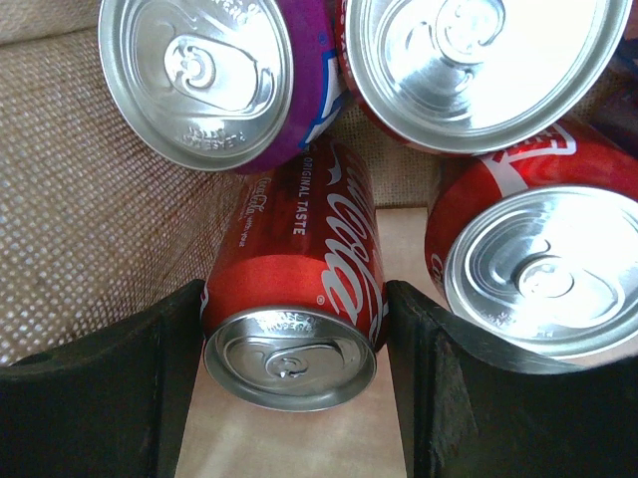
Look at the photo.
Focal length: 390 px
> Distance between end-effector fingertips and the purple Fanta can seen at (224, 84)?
Distance is 78 mm.
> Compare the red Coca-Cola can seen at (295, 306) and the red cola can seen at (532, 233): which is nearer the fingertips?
The red Coca-Cola can is closer.
